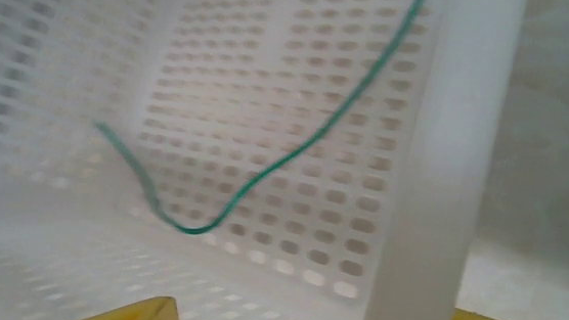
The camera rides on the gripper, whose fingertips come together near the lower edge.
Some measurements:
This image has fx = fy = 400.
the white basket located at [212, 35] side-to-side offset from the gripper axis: 4.7cm left
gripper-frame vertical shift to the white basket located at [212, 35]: 3.4cm up
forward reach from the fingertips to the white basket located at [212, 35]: 20.9cm
